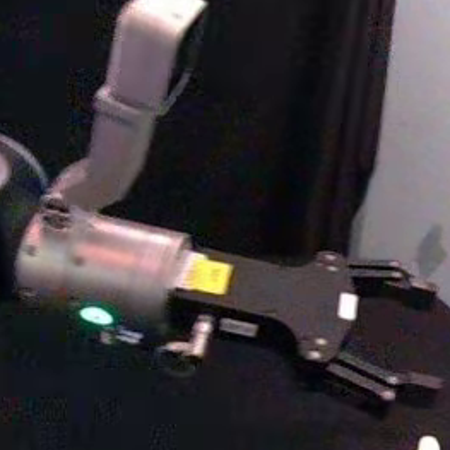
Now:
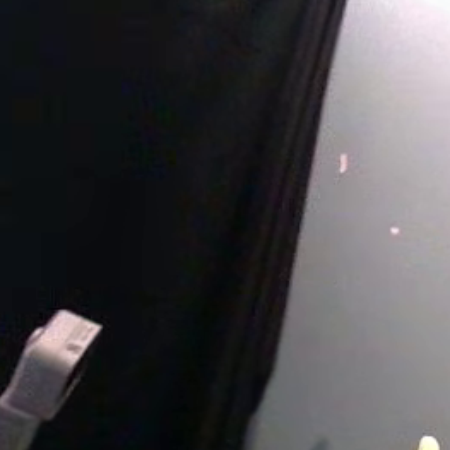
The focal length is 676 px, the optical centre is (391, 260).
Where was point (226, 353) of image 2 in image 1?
[325, 146]
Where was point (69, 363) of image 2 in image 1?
[173, 33]
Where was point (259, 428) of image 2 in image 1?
[365, 222]
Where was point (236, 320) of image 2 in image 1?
[333, 110]
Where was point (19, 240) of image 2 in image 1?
[99, 28]
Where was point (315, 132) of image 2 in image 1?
out of view
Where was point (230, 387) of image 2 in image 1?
[332, 182]
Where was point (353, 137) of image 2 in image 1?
out of view
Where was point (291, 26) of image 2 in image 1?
out of view
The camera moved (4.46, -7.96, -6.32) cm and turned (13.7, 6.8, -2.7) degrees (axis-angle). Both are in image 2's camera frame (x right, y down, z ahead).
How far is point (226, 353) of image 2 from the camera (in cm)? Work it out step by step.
Match in image 1: (325, 146)
Lens distortion: small
Corrected for the turn = (325, 146) rotated by (-13.7, -6.8, 2.7) degrees = (245, 303)
Parallax in y = 303 - 353 = -50 px
Pixels from centre = 303 - 260 = 43 px
Depth = (focal length × move down - pixels from centre × move ahead) / parallax = (676 × (-7.96) - 43 × (-6.32)) / (-50) = (-5380.96 - (-271.76)) / (-50) = -5109.2 / (-50) = 102.2 cm
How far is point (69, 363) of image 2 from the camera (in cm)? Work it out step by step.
Match in image 1: (173, 33)
Lens distortion: small
Corrected for the turn = (173, 33) rotated by (-13.7, -6.8, 2.7) degrees = (102, 185)
Parallax in y = 185 - 363 = -178 px
Pixels from centre = 185 - 260 = -75 px
Depth = (focal length × move down - pixels from centre × move ahead) / parallax = (676 × (-7.96) - (-75) × (-6.32)) / (-178) = (-5380.96 - 474) / (-178) = -5854.96 / (-178) = 32.9 cm
